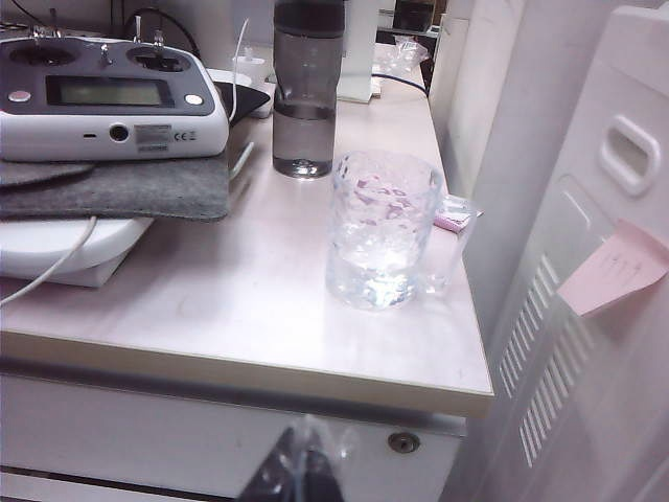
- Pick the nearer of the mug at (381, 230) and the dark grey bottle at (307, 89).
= mug
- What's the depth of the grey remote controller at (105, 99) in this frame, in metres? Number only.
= 0.355
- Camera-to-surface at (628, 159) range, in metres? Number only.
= 0.365
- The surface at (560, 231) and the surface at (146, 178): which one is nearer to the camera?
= surface at (146, 178)
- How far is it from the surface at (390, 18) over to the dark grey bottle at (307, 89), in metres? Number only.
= 3.651
